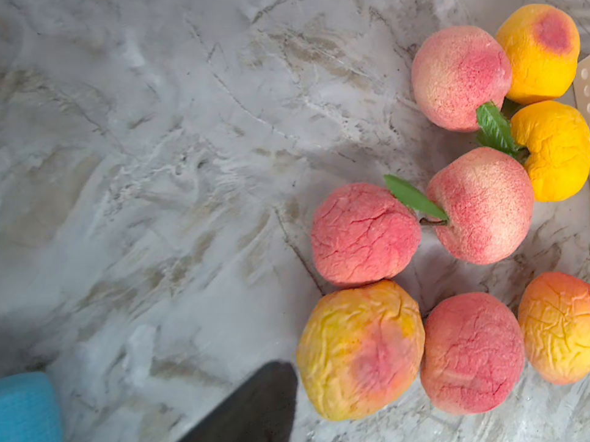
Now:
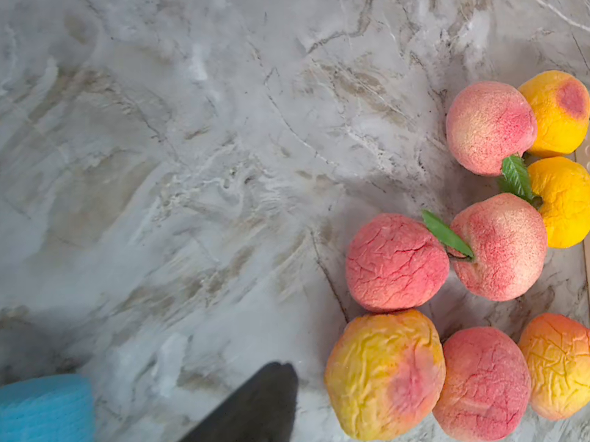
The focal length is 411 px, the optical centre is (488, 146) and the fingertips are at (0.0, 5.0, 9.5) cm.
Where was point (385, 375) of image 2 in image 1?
[346, 353]
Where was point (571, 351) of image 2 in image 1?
[570, 312]
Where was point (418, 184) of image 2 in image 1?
[391, 149]
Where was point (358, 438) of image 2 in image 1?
[330, 417]
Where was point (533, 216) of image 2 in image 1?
[510, 169]
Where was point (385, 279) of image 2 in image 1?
[344, 253]
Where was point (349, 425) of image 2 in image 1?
[318, 406]
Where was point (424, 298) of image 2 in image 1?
[393, 268]
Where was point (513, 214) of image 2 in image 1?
[485, 169]
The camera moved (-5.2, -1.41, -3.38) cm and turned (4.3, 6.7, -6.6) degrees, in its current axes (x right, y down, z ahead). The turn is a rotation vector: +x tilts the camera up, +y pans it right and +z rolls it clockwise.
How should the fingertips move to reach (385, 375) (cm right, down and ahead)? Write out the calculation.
In image 1: (346, 353)
Lens distortion: small
Corrected for the turn = (346, 353) rotated by (-4.3, -6.7, 6.6) degrees = (255, 383)
Shift in x = 255 - 385 = -130 px
Pixels from centre = 255 - 488 = -233 px
Depth = (focal length * move right - pixels from centre * move ahead) / shift = (411 * (-5.2) - (-233) * (-3.38)) / (-130) = (-2137.2 - 787.54) / (-130) = -2924.74 / (-130) = 22.5 cm
Right of the camera ≈ -5.6 cm
Down from the camera ≈ 11.7 cm
Offset = (right, down, depth) - fingertips = (-5.6, 11.7, 22.5) - (0.0, 5.0, 9.5) = (-5.6, 6.7, 13.0) cm
If I closed now, would that point be between the fingertips? no
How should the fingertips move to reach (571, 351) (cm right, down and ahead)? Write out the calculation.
In image 1: (570, 312)
Lens distortion: small
Corrected for the turn = (570, 312) rotated by (-4.3, -6.7, 6.6) degrees = (501, 352)
Shift in x = 501 - 571 = -70 px
Pixels from centre = 501 - 488 = 13 px
Depth = (focal length * move right - pixels from centre * move ahead) / shift = (411 * (-5.2) - 13 * (-3.38)) / (-70) = (-2137.2 - (-43.94)) / (-70) = -2093.26 / (-70) = 29.9 cm
Right of the camera ≈ 6.1 cm
Down from the camera ≈ 14.0 cm
Offset = (right, down, depth) - fingertips = (6.1, 14.0, 29.9) - (0.0, 5.0, 9.5) = (6.1, 9.0, 20.4) cm
If I closed now, would that point be between the fingertips? no
